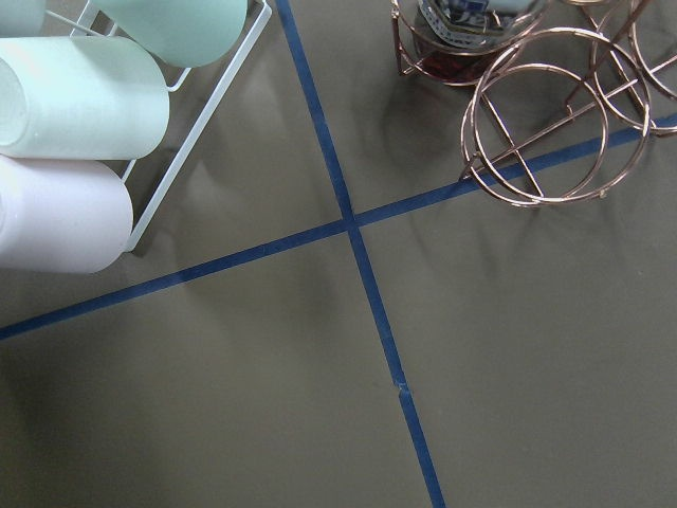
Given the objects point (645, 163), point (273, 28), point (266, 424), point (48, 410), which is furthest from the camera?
point (48, 410)

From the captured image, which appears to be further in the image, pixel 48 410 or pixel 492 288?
pixel 48 410

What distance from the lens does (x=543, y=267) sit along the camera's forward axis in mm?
362

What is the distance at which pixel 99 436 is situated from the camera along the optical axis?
42.8 cm

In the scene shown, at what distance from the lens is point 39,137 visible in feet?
0.81

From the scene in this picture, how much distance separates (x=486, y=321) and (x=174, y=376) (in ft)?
0.85

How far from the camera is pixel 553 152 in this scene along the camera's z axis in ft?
1.16

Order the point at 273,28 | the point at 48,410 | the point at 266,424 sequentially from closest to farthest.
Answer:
the point at 273,28, the point at 266,424, the point at 48,410

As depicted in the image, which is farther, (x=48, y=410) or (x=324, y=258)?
(x=48, y=410)

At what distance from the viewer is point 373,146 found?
0.37 m

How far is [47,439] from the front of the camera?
0.44 meters

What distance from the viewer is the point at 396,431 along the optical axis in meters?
0.39

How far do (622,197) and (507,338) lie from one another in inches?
5.10

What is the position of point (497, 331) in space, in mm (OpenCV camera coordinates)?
(119, 56, 370)

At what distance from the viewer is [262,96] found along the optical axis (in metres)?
0.38

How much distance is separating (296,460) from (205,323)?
135 mm

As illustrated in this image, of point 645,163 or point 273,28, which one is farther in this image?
point 273,28

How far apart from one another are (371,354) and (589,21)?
287 millimetres

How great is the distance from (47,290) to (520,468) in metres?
0.42

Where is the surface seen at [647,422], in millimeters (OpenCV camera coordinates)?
(226, 121, 358)

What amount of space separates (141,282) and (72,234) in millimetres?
141

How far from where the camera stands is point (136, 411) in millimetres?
421

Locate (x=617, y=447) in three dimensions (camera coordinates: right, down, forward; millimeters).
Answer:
(206, 141, 363)
